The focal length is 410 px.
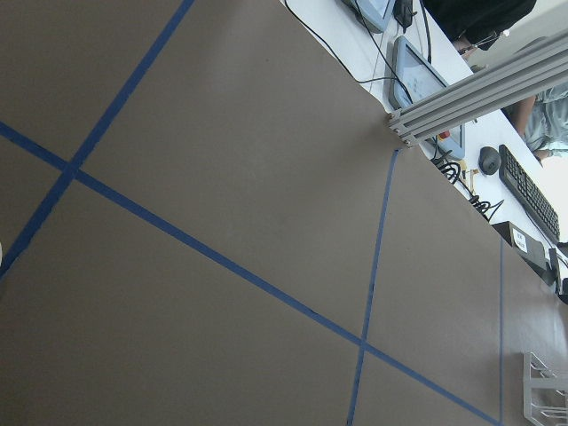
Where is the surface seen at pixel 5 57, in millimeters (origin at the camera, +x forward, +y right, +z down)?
(341, -232, -132)

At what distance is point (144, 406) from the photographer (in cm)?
34.5

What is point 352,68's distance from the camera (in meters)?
0.89

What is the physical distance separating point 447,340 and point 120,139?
583 millimetres

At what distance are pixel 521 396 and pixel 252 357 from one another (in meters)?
0.66

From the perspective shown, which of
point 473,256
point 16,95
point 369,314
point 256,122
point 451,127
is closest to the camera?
point 16,95

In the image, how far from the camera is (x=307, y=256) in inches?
20.26

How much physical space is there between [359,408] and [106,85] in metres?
0.46

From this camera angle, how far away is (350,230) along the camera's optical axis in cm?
58.2

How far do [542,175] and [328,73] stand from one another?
1.34m

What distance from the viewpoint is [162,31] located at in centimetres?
45.3

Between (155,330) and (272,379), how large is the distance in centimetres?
14.1

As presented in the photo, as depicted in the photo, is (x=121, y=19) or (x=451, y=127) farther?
(x=451, y=127)

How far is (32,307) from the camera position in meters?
0.31

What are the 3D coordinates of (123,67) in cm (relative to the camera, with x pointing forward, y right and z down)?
(41.1, -16.0, -14.8)

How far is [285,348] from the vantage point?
456mm

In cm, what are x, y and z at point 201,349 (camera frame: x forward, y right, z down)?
(39.1, -7.8, 12.7)

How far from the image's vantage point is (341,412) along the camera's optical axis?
0.49 metres

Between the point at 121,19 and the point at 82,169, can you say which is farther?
the point at 121,19

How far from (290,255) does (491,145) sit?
108.4 cm

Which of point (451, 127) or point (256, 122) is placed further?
point (451, 127)

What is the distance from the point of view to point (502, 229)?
1.08 metres

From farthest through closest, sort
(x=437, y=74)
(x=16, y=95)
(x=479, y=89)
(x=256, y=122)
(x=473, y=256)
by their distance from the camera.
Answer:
1. (x=437, y=74)
2. (x=473, y=256)
3. (x=479, y=89)
4. (x=256, y=122)
5. (x=16, y=95)
